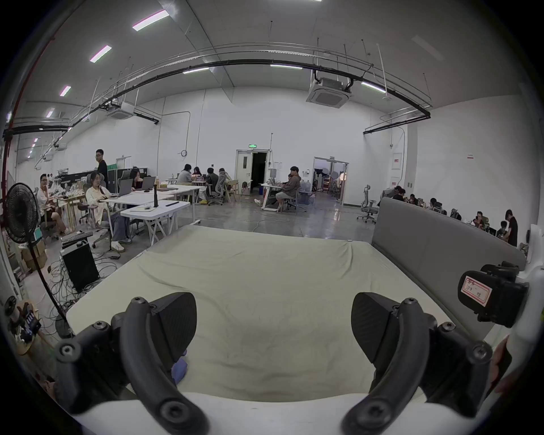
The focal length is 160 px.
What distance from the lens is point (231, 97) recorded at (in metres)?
5.97

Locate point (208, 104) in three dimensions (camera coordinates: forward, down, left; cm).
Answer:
(615.0, -548.0, 308.1)

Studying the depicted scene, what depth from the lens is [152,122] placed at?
6.22 metres

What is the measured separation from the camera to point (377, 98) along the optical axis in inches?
187.95

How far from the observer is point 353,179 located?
6.90 metres

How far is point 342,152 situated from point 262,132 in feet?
12.21

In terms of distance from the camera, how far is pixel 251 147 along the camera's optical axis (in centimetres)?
671.5

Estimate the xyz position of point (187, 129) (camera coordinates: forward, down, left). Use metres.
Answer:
(6.471, -4.361, 4.173)

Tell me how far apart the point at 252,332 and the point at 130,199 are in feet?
6.31

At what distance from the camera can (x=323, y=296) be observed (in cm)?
75.1

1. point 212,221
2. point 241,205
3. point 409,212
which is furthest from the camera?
point 241,205

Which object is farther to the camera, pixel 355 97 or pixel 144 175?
pixel 144 175

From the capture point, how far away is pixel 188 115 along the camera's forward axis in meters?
6.27

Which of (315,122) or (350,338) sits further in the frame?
(315,122)

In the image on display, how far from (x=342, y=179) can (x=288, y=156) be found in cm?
281.0

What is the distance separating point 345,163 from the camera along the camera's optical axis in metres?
6.79

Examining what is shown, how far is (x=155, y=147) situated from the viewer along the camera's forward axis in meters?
6.63

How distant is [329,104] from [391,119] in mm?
4626

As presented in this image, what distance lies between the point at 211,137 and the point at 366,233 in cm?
730.2

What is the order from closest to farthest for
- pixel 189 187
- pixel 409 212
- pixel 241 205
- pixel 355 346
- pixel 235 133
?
1. pixel 355 346
2. pixel 409 212
3. pixel 189 187
4. pixel 241 205
5. pixel 235 133

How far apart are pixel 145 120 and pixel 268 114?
7047mm

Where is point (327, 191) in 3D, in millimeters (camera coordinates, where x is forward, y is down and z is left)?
(7624, -1300, -2752)

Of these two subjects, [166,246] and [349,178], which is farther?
[349,178]
